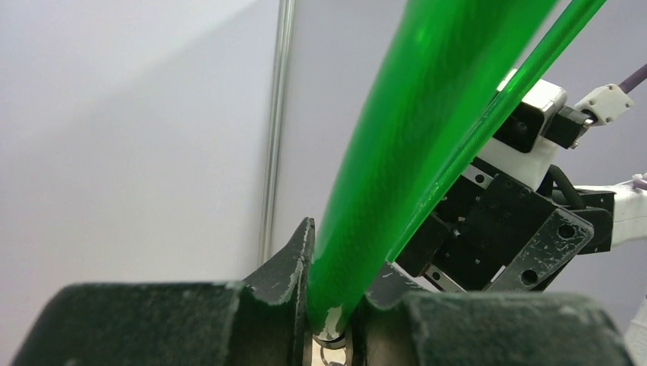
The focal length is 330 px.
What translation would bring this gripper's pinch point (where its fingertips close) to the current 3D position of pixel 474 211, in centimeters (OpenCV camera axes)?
(9.8, 0.0, 7.1)

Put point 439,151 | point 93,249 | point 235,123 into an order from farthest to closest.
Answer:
point 235,123, point 93,249, point 439,151

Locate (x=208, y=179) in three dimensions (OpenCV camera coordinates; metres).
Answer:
(-0.291, -0.008, 0.796)

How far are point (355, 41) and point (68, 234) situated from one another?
736 millimetres

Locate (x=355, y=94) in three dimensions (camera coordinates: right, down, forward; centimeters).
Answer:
(7.0, -22.8, 85.3)

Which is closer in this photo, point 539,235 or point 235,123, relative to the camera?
point 539,235

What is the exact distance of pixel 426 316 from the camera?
3.2 centimetres

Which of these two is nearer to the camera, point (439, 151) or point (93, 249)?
point (439, 151)

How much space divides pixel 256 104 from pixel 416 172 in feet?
2.938

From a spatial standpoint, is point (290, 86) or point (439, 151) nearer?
point (439, 151)

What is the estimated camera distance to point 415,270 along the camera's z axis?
24.5 centimetres

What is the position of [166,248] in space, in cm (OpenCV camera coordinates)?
(-35.6, 14.5, 71.9)

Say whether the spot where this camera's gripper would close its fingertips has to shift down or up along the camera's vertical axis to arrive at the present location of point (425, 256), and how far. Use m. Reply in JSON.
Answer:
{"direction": "down", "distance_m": 0.034}

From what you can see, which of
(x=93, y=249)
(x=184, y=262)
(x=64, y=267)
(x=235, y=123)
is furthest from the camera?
(x=235, y=123)

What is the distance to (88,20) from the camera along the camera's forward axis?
1.748ft

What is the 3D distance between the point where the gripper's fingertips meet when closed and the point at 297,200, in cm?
80.5

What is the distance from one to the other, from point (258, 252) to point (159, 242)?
1.141ft

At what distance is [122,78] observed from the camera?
589mm

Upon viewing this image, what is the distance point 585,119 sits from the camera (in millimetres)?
189

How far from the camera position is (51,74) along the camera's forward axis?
0.500 meters

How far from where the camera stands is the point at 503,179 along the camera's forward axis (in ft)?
0.694

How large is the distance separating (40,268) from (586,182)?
0.985 metres

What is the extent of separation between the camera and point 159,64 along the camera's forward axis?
0.647 metres

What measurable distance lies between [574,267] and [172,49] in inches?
36.24

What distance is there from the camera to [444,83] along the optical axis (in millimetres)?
55

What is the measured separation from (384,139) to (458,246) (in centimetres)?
19.5

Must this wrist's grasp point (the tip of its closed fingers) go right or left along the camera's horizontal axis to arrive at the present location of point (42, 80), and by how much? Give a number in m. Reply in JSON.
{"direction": "left", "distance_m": 0.432}
